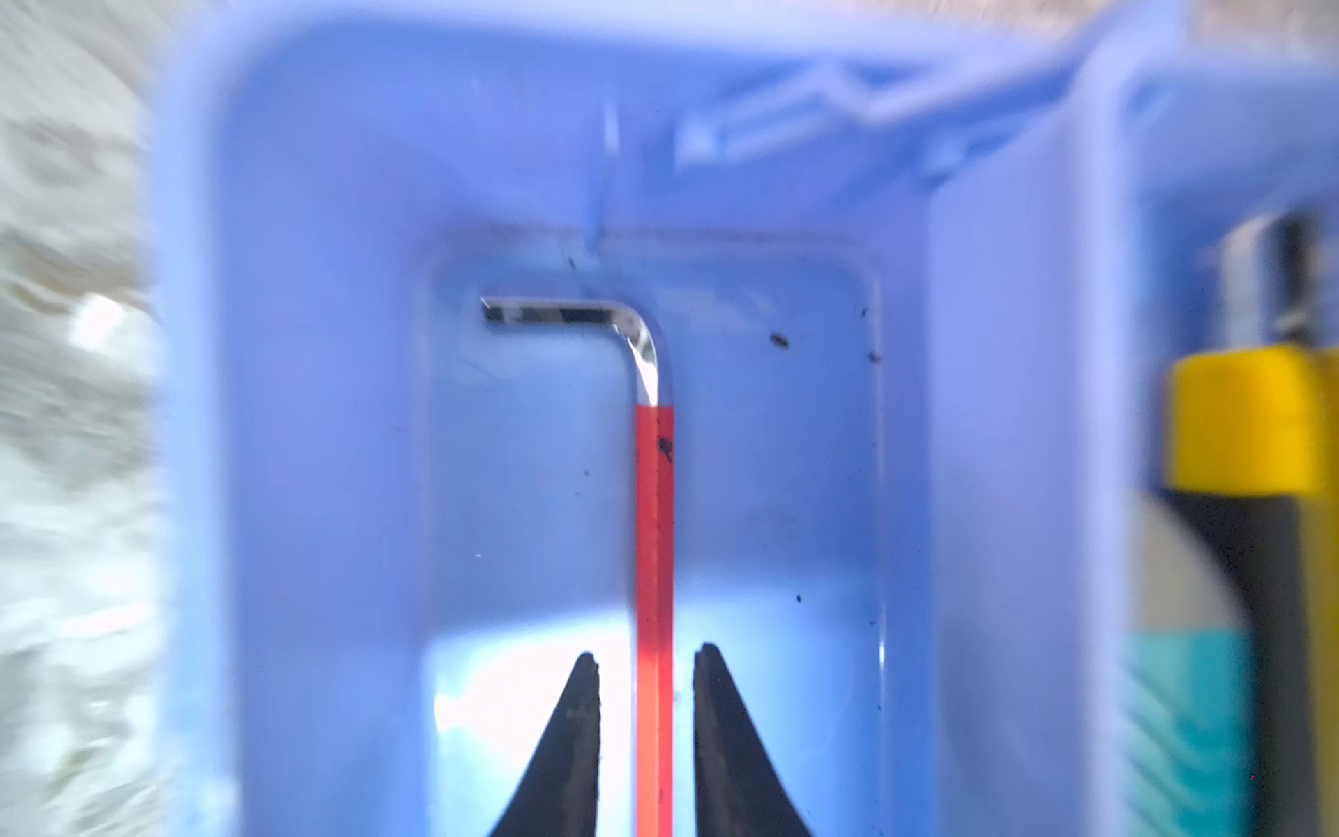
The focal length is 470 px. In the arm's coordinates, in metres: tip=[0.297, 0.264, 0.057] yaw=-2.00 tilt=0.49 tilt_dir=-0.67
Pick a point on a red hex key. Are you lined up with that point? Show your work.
Red hex key: pixel (655, 522)
Going straight down, the gripper lands at: (614, 600)
Error right in the image: about 0.011 m
Error up in the image: about 0.022 m
Image right, in the arm's axes = (cos(yaw), sin(yaw)) = (cos(-2.00), sin(-2.00)) = (-0.416, -0.909)
Image up, in the arm's axes = (-sin(yaw), cos(yaw)) = (0.909, -0.416)
Move = error right * image right + error up * image up = 0.011 * (-0.416, -0.909) + 0.022 * (0.909, -0.416) = (0.015, -0.019) m
Target = tip + move = (0.297, 0.264) + (0.015, -0.019) = (0.312, 0.245) m
Distance to move = sqrt(0.015^2 + (-0.019)^2) = 0.024 m
Lined up (within 0.02 m)? 0.024 >= 0.02, so no
